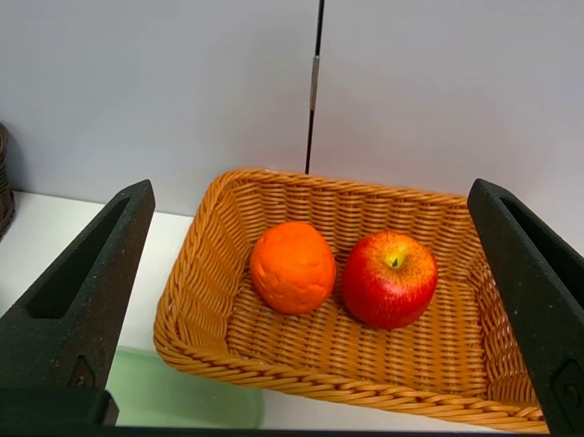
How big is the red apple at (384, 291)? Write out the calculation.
Actual size ≈ 8.2 cm
Opposite edges: (370, 326), (407, 235)
Apparent size = √((407 - 370)² + (326 - 235)²) = 98 px
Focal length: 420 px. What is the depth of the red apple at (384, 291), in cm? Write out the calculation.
Distance from the camera = focal length × actual size / apparent size = 420 × 8.2 / 98 = 35.1 cm
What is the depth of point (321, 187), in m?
0.383
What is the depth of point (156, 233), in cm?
46.0
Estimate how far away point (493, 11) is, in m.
0.259
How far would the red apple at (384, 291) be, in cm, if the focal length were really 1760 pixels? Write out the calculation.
Distance from the camera = focal length × actual size / apparent size = 1760 × 8.2 / 98 = 147.3 cm
